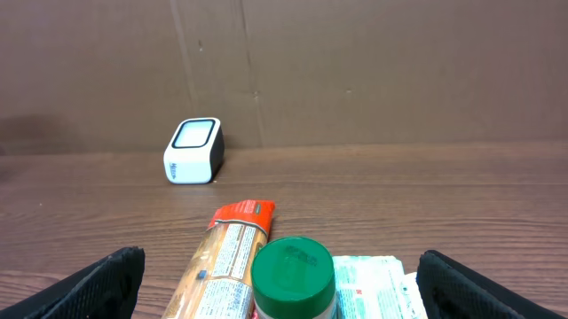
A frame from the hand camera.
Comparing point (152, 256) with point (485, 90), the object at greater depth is point (485, 90).
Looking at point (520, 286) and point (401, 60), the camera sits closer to point (520, 286).
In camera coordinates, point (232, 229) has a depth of 0.332 m.
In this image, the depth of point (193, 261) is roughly 0.307 m.
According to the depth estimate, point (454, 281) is 0.075 m from the camera.
